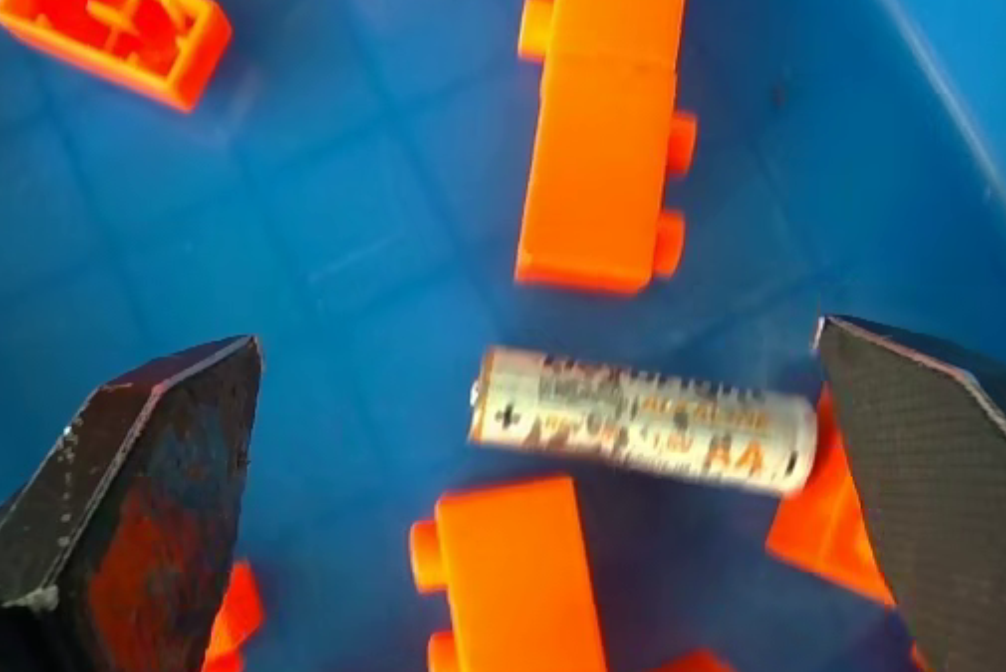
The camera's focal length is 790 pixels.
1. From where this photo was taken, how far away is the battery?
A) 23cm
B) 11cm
B
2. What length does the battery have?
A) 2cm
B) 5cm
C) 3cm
B
